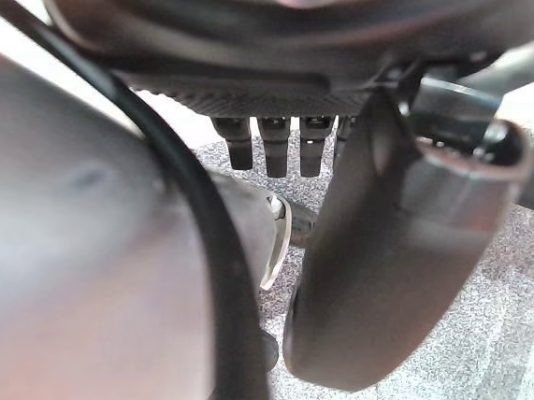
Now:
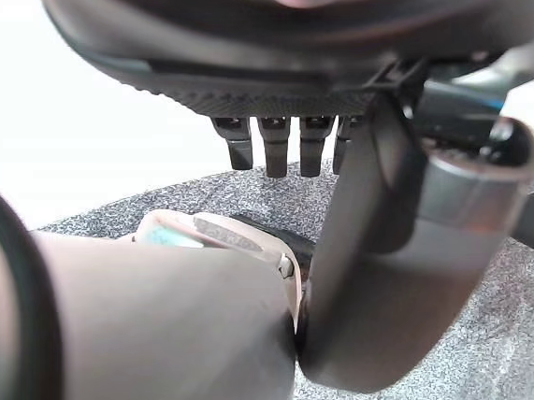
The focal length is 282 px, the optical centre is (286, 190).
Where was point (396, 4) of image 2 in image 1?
on the gripper
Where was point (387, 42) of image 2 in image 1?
on the gripper
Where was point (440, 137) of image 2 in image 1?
on the gripper
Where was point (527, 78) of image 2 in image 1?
on the gripper
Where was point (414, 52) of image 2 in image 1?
on the gripper
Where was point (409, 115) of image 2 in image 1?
on the gripper
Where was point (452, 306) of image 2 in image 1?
on the gripper
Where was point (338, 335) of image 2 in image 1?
on the gripper
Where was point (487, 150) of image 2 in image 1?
on the gripper
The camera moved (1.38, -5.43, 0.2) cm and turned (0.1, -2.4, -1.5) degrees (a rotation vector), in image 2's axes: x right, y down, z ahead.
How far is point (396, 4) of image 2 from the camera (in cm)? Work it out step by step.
In image 1: it moves with the camera, so can't triangulate
Depth ≈ 4.5 cm
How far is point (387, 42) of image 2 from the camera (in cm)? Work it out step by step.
In image 1: it moves with the camera, so can't triangulate
Depth ≈ 5.0 cm
